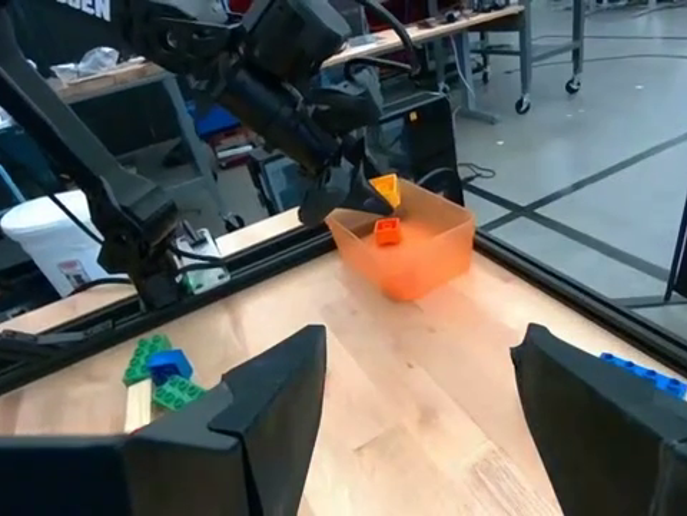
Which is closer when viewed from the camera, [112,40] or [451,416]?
[451,416]

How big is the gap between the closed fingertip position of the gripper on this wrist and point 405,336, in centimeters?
37.2

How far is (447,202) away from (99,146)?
1.321 ft

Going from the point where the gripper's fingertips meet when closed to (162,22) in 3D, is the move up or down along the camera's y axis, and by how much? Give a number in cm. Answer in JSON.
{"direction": "up", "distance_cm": 21.2}

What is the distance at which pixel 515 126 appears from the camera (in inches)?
132.55

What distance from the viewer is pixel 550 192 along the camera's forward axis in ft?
7.94

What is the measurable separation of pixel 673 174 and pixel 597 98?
1.50 metres

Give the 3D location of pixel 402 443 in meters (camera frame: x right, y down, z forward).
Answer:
(0.048, 0.148, 0.366)

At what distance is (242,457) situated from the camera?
0.185ft

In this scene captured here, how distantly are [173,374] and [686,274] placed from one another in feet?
5.42

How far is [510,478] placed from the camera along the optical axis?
0.32 m

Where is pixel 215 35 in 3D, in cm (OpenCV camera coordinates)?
(-10.4, -18.3, 38.9)

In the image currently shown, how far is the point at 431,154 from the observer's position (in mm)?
2664

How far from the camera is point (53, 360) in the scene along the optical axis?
1.838 ft

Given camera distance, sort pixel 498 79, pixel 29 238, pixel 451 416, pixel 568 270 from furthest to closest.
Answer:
pixel 498 79
pixel 29 238
pixel 568 270
pixel 451 416

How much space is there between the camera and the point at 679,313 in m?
1.48

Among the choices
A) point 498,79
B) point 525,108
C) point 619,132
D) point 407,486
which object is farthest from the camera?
point 498,79

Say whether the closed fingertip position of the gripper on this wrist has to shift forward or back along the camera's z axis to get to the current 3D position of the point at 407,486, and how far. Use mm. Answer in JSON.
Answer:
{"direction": "forward", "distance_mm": 227}

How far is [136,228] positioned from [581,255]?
1.84 m

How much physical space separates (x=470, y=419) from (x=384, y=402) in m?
0.08

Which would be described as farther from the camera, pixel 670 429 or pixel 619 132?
pixel 619 132

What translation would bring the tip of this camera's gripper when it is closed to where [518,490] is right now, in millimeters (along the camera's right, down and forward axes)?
(103, 142, 202)

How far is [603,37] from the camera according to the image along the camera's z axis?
4.86m

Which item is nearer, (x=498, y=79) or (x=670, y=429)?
(x=670, y=429)

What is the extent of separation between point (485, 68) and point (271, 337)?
432.2 centimetres

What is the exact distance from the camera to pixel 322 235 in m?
0.66

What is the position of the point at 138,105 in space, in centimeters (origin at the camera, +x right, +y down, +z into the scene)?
(-136.5, -101.9, 320.0)
